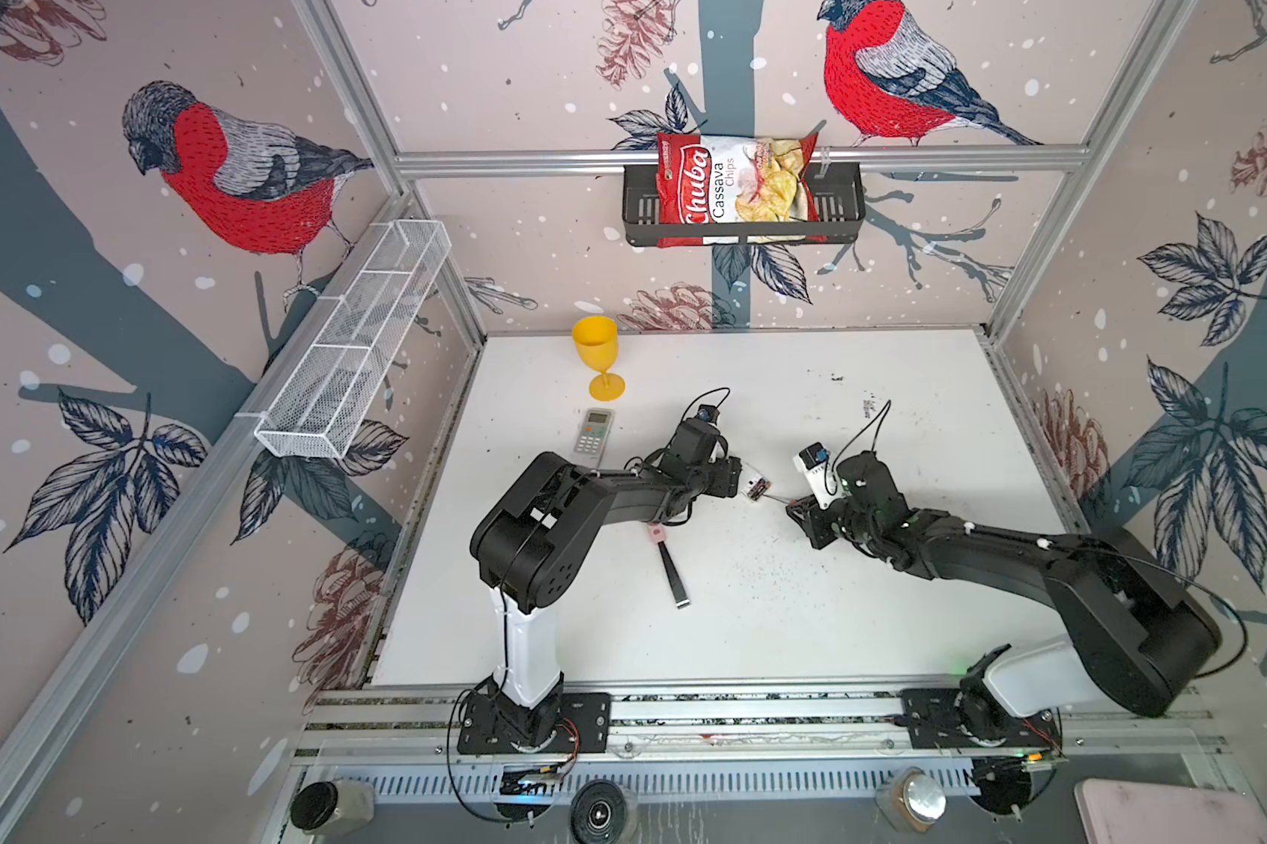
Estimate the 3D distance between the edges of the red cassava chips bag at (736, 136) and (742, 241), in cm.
16.3
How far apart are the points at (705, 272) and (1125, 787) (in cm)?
102.5
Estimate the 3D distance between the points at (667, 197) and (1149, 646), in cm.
81.3
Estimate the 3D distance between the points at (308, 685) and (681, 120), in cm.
102.4
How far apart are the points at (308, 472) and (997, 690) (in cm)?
93.9
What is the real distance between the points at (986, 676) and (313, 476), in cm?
92.9
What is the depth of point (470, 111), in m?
0.908
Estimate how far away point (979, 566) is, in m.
0.571
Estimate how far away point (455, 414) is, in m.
1.156
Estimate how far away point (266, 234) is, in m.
0.710
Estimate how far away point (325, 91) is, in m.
0.808
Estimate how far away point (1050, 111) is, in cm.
90.2
